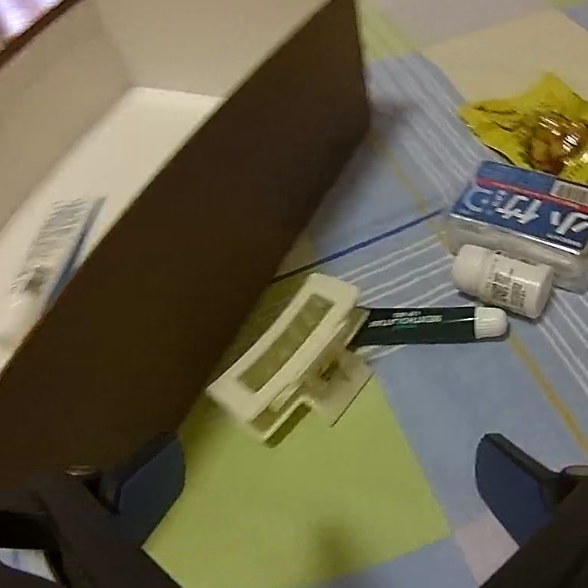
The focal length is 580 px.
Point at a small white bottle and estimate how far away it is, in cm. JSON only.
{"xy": [502, 282], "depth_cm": 26.3}
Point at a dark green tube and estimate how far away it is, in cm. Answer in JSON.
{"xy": [425, 324], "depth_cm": 27.4}
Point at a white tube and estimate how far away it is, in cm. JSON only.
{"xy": [55, 243], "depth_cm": 35.2}
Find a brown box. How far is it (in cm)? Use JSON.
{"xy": [228, 181], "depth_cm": 25.8}
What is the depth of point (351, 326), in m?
0.277
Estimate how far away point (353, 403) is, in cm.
26.8
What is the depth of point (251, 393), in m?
0.253
